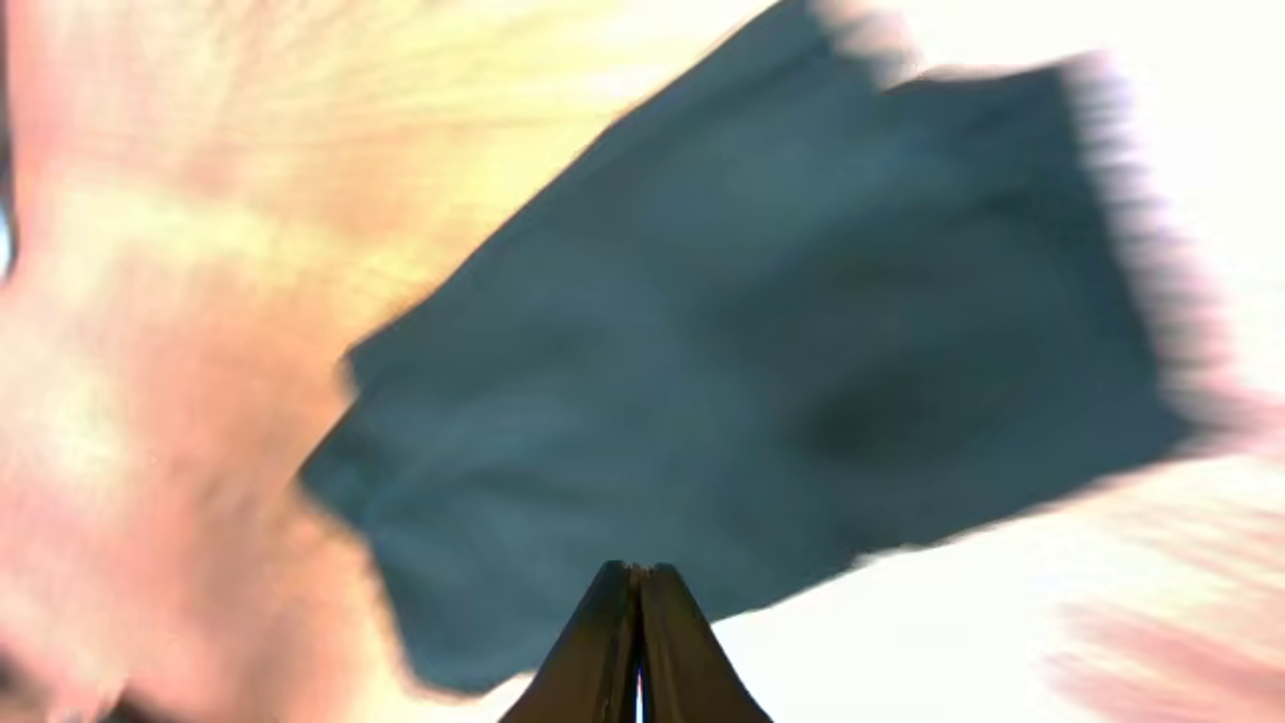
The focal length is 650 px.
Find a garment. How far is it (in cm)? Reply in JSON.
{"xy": [784, 354], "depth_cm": 23.2}
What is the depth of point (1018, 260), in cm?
19.8
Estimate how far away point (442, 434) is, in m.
0.301
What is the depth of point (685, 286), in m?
0.245
